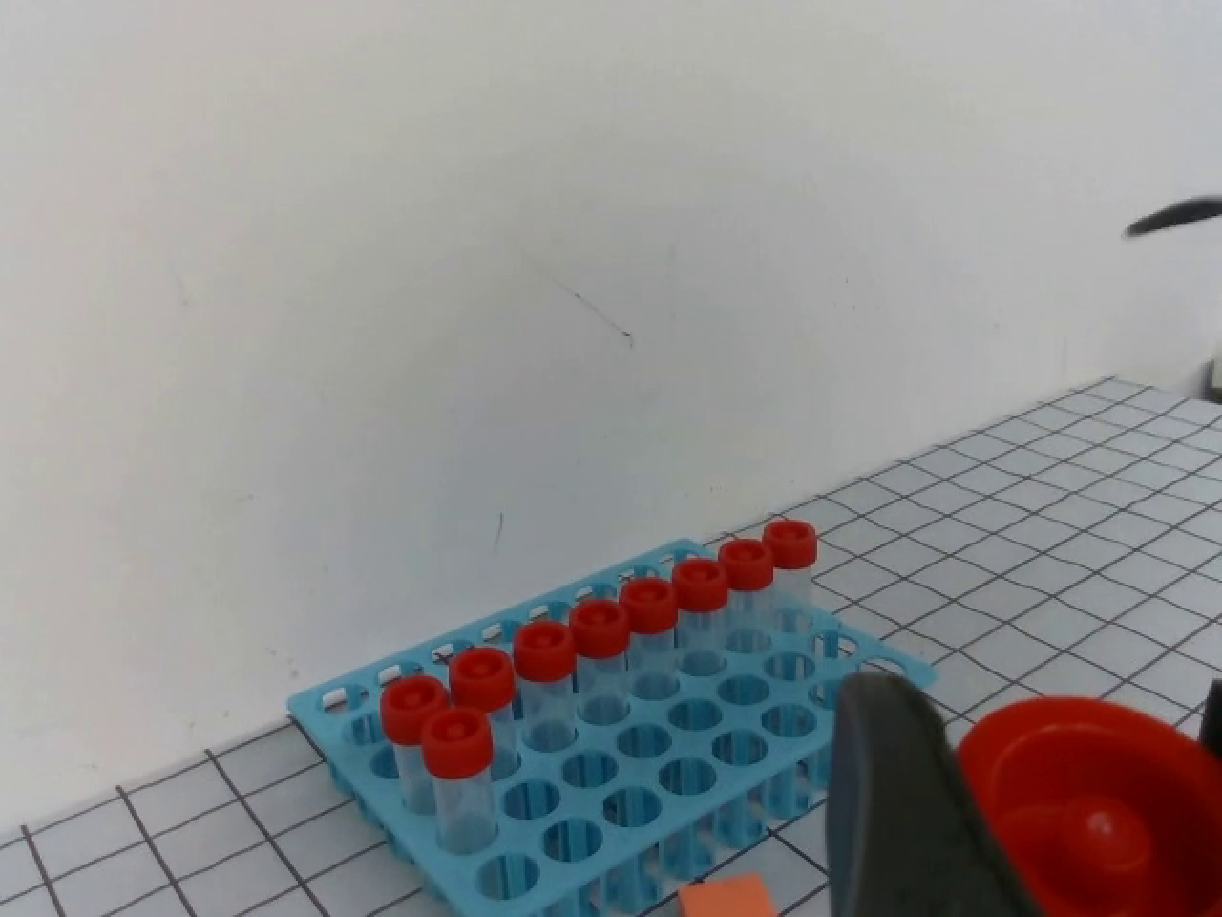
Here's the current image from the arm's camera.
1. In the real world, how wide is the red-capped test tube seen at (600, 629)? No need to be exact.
Probably around 1 inch.
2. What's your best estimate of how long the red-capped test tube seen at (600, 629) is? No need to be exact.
Estimated 2 inches.
